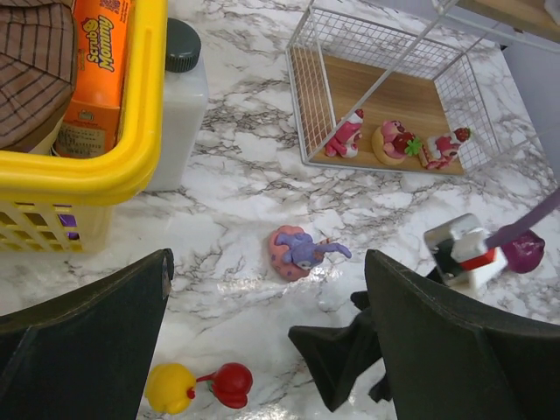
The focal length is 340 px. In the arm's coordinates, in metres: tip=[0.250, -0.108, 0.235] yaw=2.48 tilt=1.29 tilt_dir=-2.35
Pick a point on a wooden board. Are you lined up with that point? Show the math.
Wooden board: pixel (526, 15)
Going straight down, the gripper lands at: (189, 312)
Offset right in the image ≈ 0.217 m
Offset up in the image ≈ 0.225 m
Image right, in the arm's axes = (cos(yaw), sin(yaw)) = (cos(2.48), sin(2.48)) = (-0.789, 0.614)
Image up, in the arm's axes = (-sin(yaw), cos(yaw)) = (-0.614, -0.789)
Move = offset right * image right + offset up * image up = 0.217 * (-0.789, 0.614) + 0.225 * (-0.614, -0.789) = (-0.309, -0.044) m
New position = tip + move = (0.250, -0.108) + (-0.309, -0.044) = (-0.059, -0.152) m
Distance to move = sqrt((-0.309)^2 + (-0.044)^2) = 0.312 m
Lined up (within 0.02 m)? 0.312 >= 0.02, so no
